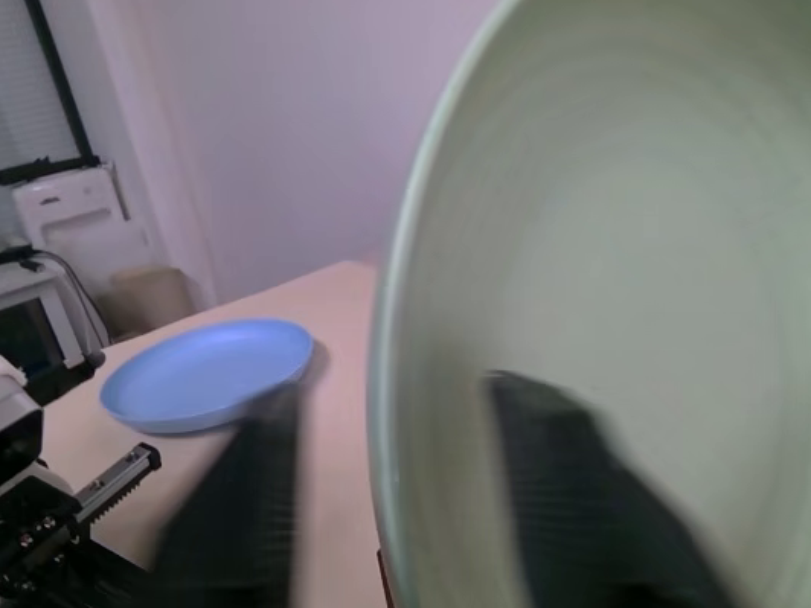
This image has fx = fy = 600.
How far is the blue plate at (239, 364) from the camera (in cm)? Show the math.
Physical span ≈ 19.4 cm
Edges: (110, 413), (311, 338)
Apparent span = √((311 - 110)² + (413 - 338)²) = 215 px
Depth = focal length · physical span / apparent span = 600 · 19.4 / 215 = 54.1 cm
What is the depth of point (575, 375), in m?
0.125
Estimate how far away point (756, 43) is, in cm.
13.7
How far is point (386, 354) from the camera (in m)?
0.078
